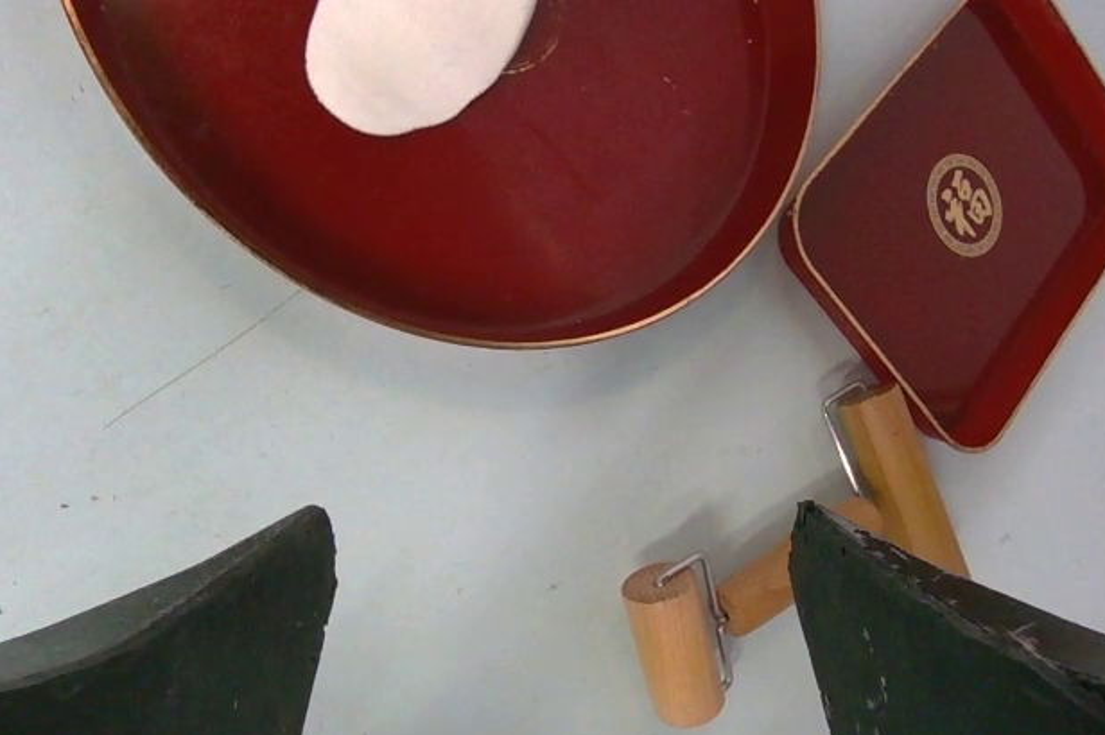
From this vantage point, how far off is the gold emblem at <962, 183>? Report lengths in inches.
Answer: 16.0 in.
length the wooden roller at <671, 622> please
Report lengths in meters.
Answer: 0.065 m.
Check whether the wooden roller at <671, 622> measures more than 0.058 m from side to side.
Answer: No.
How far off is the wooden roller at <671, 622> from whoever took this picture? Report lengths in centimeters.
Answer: 28.9 cm.
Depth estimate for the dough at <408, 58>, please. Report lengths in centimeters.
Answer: 29.4 cm.
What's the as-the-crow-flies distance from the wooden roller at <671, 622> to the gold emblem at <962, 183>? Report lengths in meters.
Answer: 0.290 m.
